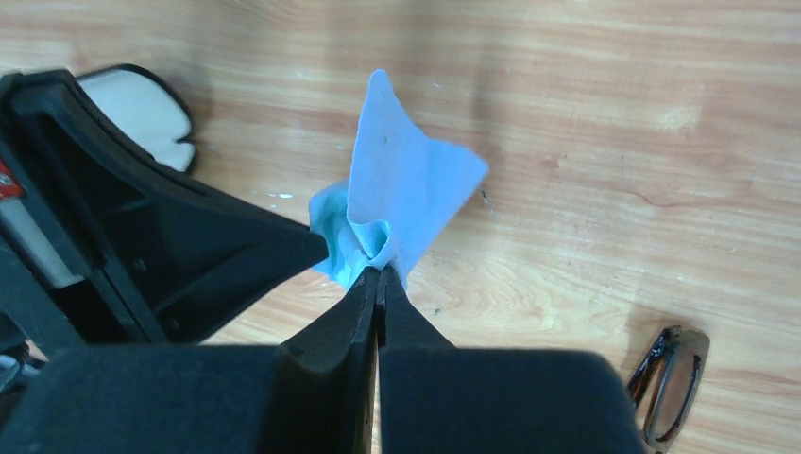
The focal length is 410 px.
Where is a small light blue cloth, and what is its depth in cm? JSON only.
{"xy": [379, 215], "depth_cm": 16.1}
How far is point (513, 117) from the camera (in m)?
0.24
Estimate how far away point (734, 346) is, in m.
0.22
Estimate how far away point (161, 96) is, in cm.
28.4
